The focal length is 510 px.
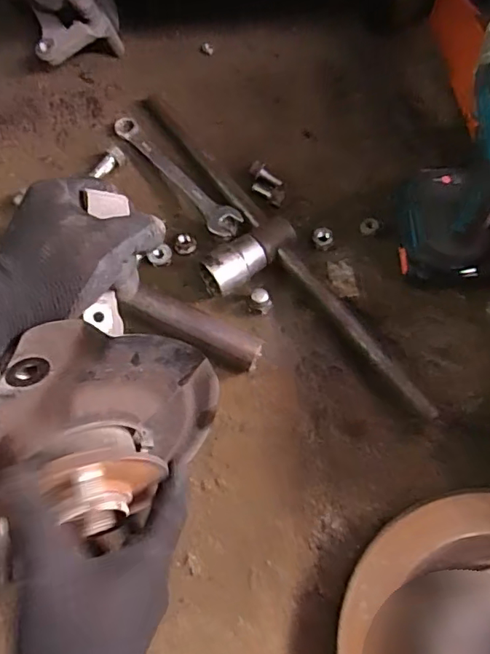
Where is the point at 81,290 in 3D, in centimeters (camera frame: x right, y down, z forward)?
(-9.2, -2.0, 28.8)

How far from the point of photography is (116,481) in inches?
12.91

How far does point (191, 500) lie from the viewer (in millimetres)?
443

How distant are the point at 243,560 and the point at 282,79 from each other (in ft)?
1.70

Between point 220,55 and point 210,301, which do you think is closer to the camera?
point 210,301

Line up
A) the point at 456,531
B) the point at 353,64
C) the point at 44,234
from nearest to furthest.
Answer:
the point at 44,234 → the point at 456,531 → the point at 353,64

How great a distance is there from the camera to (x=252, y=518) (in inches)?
17.34

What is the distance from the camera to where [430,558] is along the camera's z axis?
1.323 ft

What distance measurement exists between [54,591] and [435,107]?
0.58 m

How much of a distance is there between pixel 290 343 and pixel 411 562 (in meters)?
0.21

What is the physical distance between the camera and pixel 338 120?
589 millimetres

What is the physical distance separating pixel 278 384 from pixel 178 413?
0.423ft

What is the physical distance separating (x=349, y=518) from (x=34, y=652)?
26.4 centimetres

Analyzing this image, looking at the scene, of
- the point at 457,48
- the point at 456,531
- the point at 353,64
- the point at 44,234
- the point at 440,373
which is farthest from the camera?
the point at 353,64

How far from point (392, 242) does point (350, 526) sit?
0.28m

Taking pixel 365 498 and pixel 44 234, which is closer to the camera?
pixel 44 234

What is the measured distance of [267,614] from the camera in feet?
1.35

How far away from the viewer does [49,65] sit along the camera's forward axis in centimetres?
61.2

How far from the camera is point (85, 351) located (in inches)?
11.69

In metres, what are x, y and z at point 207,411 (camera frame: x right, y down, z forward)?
(-0.029, 0.066, 0.407)

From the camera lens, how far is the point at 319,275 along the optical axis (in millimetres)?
512

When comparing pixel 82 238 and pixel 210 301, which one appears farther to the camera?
pixel 210 301

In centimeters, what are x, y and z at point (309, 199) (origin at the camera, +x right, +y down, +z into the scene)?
(7.0, -13.7, 55.3)
